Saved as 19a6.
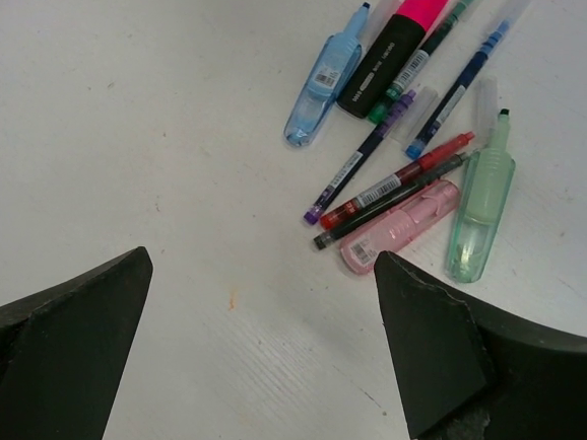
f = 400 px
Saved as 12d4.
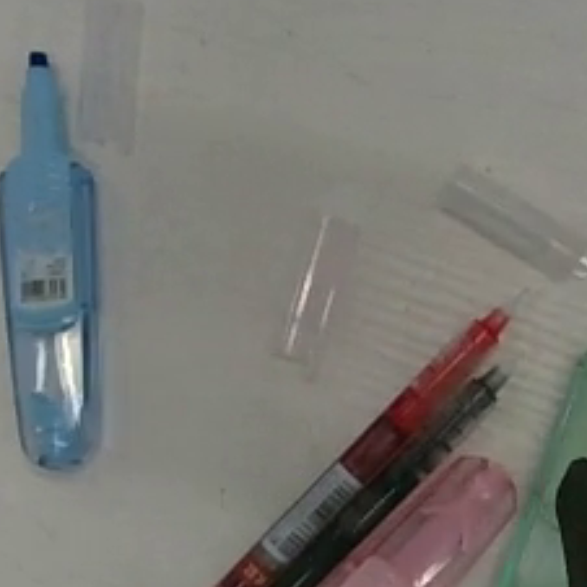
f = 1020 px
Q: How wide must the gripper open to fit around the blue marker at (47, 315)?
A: About 0.026 m.
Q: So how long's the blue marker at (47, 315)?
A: About 0.117 m.
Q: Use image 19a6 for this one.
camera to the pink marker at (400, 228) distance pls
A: About 0.251 m.
